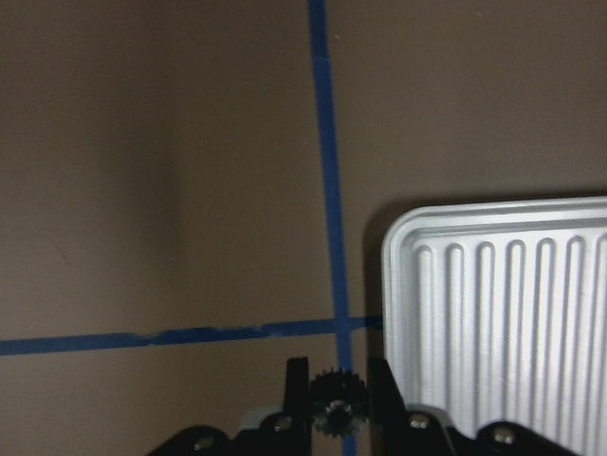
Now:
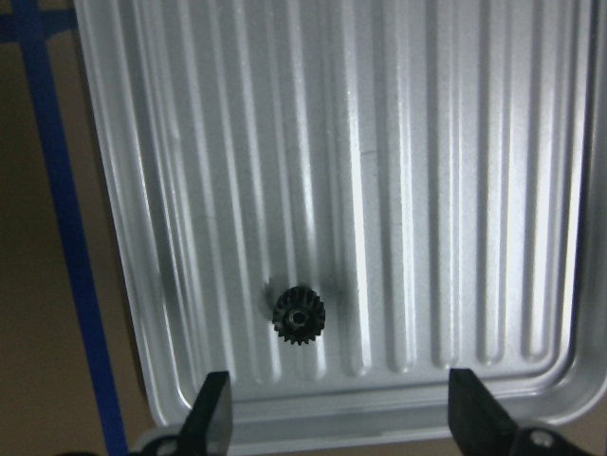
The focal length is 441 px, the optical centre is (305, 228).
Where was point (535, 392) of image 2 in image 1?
out of view
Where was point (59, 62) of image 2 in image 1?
[354, 340]
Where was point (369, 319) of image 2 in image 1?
out of view
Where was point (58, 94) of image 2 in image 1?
[351, 357]
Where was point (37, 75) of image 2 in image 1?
[341, 347]
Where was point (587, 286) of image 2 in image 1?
out of view
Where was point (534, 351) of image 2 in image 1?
out of view
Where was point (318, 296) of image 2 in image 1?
out of view
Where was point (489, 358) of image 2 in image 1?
out of view
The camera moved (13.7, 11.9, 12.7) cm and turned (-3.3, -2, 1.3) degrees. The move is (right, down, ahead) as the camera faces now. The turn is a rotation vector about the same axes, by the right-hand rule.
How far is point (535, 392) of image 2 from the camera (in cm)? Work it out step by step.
In image 1: out of view, so can't triangulate
Depth ≈ 20.4 cm
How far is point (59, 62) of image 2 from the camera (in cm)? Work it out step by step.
In image 1: (354, 340)
Lens distortion: small
With the camera's turn undone = (354, 340) rotated by (3.3, 2, -1.3) degrees = (371, 312)
Shift in x = 371 - 59 = 312 px
Pixels from centre = 371 - 305 = 66 px
Depth = (focal length · move right - pixels from centre · move ahead) / shift = (441 · 13.7 - 66 · 12.7) / 312 = (6041.7 - 838.2) / 312 = 5203.5 / 312 = 16.7 cm
